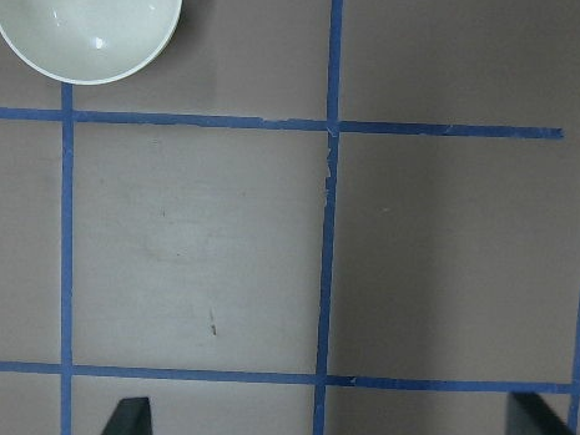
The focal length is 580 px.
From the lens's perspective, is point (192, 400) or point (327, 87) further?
point (192, 400)

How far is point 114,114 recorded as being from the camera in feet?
1.70

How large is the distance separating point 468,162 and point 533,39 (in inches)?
4.77

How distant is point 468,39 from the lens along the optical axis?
1.669ft

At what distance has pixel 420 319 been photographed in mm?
545

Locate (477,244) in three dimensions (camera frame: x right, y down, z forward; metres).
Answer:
(0.172, 0.025, 0.535)

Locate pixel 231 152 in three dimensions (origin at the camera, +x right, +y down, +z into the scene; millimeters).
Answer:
(-53, -59, 522)

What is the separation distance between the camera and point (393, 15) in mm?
506

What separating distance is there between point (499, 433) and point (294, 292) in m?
0.24

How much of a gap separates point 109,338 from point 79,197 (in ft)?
0.45

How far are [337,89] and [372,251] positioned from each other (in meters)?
0.15

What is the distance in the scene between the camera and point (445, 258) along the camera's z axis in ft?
1.76

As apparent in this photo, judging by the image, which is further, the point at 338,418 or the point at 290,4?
the point at 338,418

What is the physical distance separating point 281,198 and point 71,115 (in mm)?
204

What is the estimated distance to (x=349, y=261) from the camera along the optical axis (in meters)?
0.54

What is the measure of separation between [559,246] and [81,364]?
0.46 m

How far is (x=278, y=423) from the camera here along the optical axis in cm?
55.9

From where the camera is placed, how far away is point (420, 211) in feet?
1.74

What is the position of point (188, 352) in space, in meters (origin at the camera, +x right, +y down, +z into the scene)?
(-0.095, 0.127, 0.549)

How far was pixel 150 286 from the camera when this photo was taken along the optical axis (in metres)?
0.54
